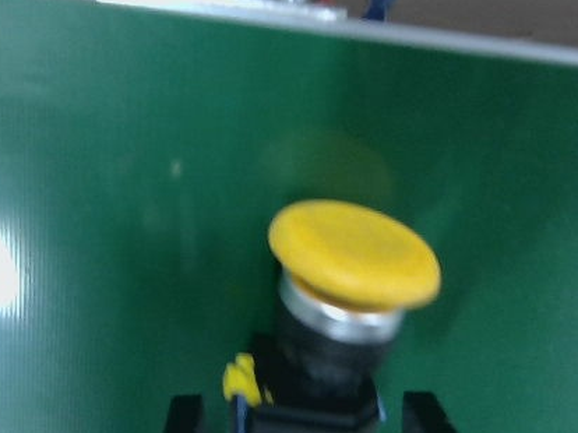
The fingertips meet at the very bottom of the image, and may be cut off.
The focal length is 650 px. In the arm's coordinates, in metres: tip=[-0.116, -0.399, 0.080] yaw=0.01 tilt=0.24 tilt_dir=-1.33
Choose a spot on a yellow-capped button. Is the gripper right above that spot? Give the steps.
Yellow-capped button: at (338, 295)
Where the gripper would land: (301, 430)
Error right in the image ~ 0.008 m
Error up in the image ~ 0.039 m
Image right, in the arm's axes = (cos(yaw), sin(yaw)) = (cos(0.01), sin(0.01)) = (1.000, 0.010)
Image up, in the arm's axes = (-sin(yaw), cos(yaw)) = (-0.010, 1.000)
Move = error right * image right + error up * image up = 0.008 * (1.000, 0.010) + 0.039 * (-0.010, 1.000) = (0.008, 0.039) m
Goal = tip + move = (-0.116, -0.399) + (0.008, 0.039) = (-0.108, -0.360) m
Distance to move = sqrt(0.008**2 + 0.039**2) = 0.040 m
Lined up (within 0.02 m)? 0.040 >= 0.02, so no
